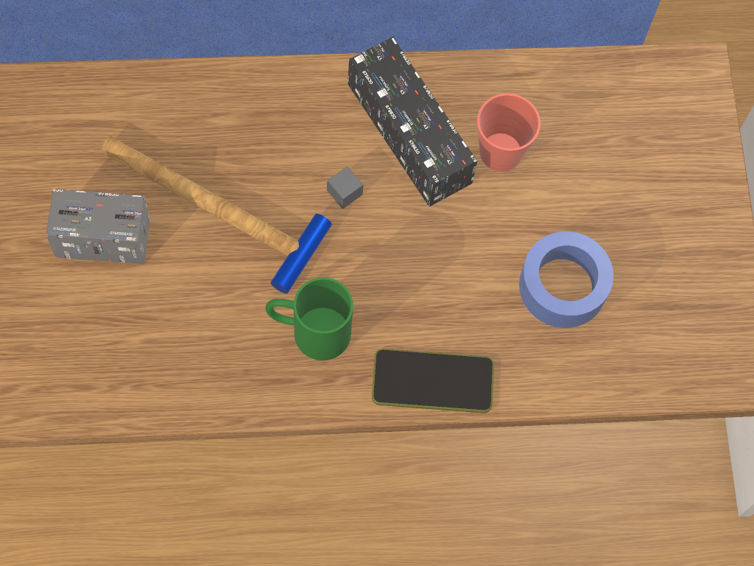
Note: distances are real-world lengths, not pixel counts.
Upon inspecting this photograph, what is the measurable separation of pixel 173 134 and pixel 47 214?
0.198 metres

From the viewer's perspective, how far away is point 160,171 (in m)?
2.075

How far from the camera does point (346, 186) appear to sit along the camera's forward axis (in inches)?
81.48

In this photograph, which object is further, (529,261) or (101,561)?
(101,561)

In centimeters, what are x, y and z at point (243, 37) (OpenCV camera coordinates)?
(-22.4, -41.1, 266.5)

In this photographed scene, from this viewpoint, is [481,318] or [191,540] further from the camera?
[191,540]

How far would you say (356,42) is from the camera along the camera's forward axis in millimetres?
2700

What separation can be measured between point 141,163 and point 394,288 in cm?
37.0

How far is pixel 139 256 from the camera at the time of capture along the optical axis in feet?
6.656

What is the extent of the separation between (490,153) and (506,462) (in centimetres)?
70.7

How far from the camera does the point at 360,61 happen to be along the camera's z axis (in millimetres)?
2093

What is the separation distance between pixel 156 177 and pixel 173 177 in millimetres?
23

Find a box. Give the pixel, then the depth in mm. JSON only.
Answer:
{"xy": [411, 121], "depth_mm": 2064}

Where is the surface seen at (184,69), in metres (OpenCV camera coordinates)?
(-0.262, -0.290, 2.158)

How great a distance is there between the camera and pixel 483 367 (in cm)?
201.6

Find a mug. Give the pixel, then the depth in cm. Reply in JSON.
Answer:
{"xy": [319, 314], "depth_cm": 203.7}

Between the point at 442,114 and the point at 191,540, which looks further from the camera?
the point at 191,540

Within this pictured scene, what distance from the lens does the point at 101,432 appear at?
1.974 meters

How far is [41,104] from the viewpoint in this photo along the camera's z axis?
2131 mm
